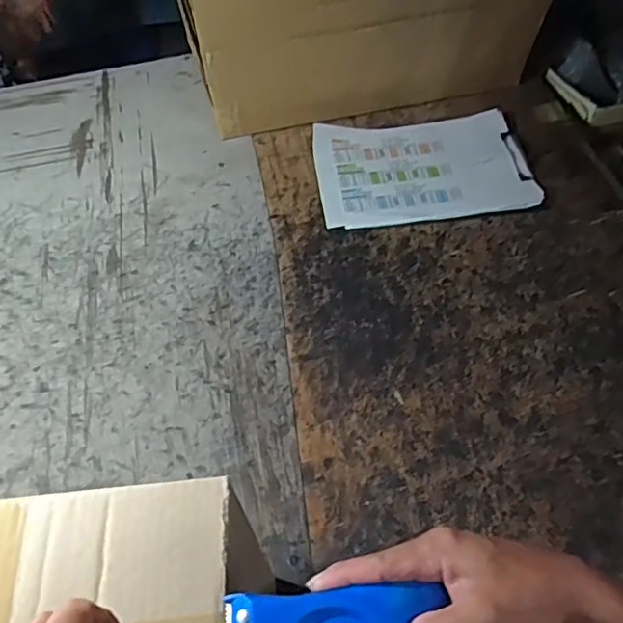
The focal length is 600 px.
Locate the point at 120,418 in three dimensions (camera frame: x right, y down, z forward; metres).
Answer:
(-0.232, 0.129, 0.725)

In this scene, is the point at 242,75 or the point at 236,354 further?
the point at 242,75

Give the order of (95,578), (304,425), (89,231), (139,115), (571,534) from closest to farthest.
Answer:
(95,578) → (571,534) → (304,425) → (89,231) → (139,115)

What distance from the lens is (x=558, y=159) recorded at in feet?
2.937

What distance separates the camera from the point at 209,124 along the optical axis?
102.8 cm

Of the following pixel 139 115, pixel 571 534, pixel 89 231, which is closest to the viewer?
pixel 571 534

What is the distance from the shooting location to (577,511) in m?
0.623

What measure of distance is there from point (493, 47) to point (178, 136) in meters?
0.526

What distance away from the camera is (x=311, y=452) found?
68.7 cm

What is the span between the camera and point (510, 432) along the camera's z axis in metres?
0.682

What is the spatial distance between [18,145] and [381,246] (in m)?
0.651

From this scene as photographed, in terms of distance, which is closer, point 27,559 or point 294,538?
point 27,559

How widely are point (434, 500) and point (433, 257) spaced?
34.3 centimetres

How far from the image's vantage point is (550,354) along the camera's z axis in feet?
2.406

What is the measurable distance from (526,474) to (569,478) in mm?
45

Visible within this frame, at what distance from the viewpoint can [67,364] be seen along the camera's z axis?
77.8 centimetres

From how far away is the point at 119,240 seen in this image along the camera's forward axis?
89.6 cm

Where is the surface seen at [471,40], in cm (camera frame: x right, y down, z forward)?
(23.8, -40.5, 89.2)

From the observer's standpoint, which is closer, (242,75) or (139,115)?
(242,75)

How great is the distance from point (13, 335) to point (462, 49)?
2.520ft

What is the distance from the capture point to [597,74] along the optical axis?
38.44 inches

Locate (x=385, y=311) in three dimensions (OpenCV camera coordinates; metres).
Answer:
(0.098, 0.001, 0.792)

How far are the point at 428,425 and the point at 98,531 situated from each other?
410mm
